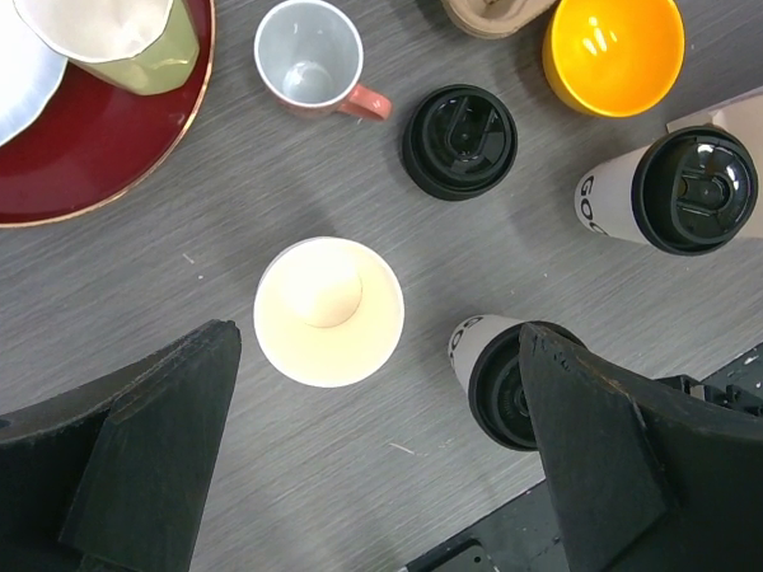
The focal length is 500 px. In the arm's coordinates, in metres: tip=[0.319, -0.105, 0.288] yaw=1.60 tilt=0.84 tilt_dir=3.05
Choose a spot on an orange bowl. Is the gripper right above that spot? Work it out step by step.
Orange bowl: at (614, 37)
Spot straight below the gripper: (345, 287)
Offset right in the picture: about 0.228 m
Offset up in the picture: about 0.199 m
Picture right, in the arm's axes = (cos(yaw), sin(yaw)) = (cos(1.60), sin(1.60)) = (-0.029, 1.000)
Picture up, in the arm's axes = (-sin(yaw), cos(yaw)) = (-1.000, -0.029)
Move = offset right * picture right + offset up * picture up = 0.228 * (-0.029, 1.000) + 0.199 * (-1.000, -0.029) = (-0.206, 0.222) m
Goal = tip + move = (0.319, -0.105) + (-0.206, 0.222) = (0.113, 0.117) m
Distance to move = sqrt((-0.206)^2 + 0.222^2) = 0.303 m
Lined up (within 0.02 m)? 0.303 >= 0.02, so no
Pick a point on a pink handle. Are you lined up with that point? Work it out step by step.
Pink handle: at (364, 102)
Spot straight below the gripper: (345, 287)
Offset right in the picture: about 0.016 m
Offset up in the picture: about 0.124 m
Picture right, in the arm's axes = (cos(yaw), sin(yaw)) = (cos(1.60), sin(1.60)) = (-0.029, 1.000)
Picture up, in the arm's axes = (-sin(yaw), cos(yaw)) = (-1.000, -0.029)
Move = offset right * picture right + offset up * picture up = 0.016 * (-0.029, 1.000) + 0.124 * (-1.000, -0.029) = (-0.124, 0.012) m
Goal = tip + move = (0.319, -0.105) + (-0.124, 0.012) = (0.195, -0.093) m
Distance to move = sqrt((-0.124)^2 + 0.012^2) = 0.125 m
Lined up (within 0.02 m)? 0.125 >= 0.02, so no
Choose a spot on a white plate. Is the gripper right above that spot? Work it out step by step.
White plate: at (22, 70)
Spot straight below the gripper: (345, 287)
Offset right in the picture: about -0.218 m
Offset up in the picture: about 0.144 m
Picture right, in the arm's axes = (cos(yaw), sin(yaw)) = (cos(1.60), sin(1.60)) = (-0.029, 1.000)
Picture up, in the arm's axes = (-sin(yaw), cos(yaw)) = (-1.000, -0.029)
Move = offset right * picture right + offset up * picture up = -0.218 * (-0.029, 1.000) + 0.144 * (-1.000, -0.029) = (-0.138, -0.222) m
Goal = tip + move = (0.319, -0.105) + (-0.138, -0.222) = (0.181, -0.327) m
Distance to move = sqrt((-0.138)^2 + (-0.222)^2) = 0.261 m
Lined up (within 0.02 m)? 0.261 >= 0.02, so no
